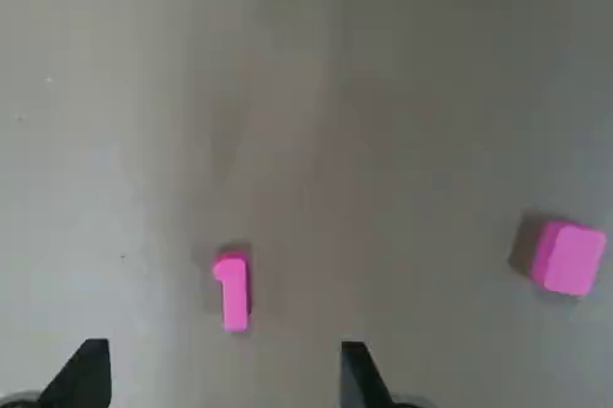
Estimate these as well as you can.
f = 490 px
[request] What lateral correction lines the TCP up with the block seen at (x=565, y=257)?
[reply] 16 centimeters to the right
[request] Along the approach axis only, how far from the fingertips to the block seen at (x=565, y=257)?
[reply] About 8 centimeters
